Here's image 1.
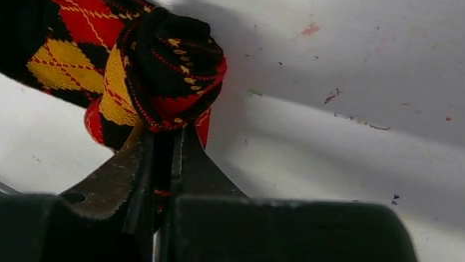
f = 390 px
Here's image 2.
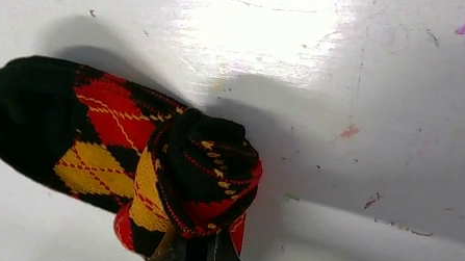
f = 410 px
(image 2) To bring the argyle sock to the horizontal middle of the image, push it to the right.
